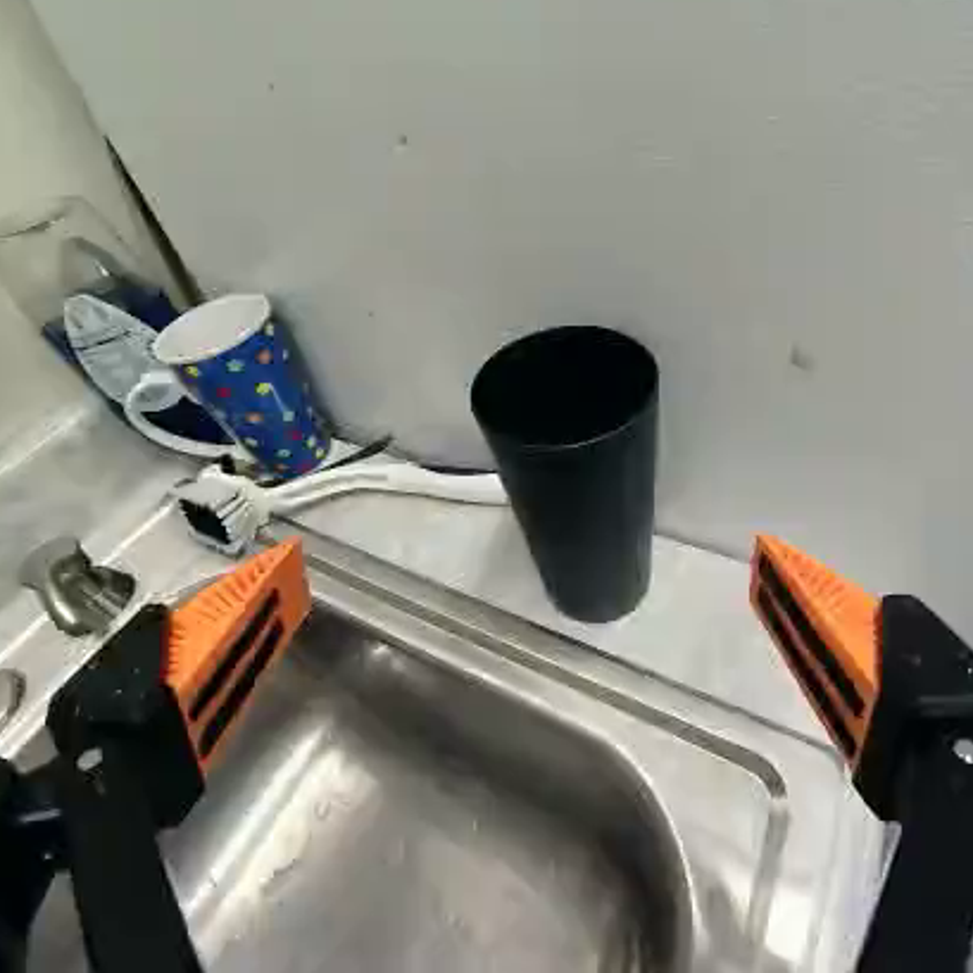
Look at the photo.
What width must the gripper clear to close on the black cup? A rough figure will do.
72 mm

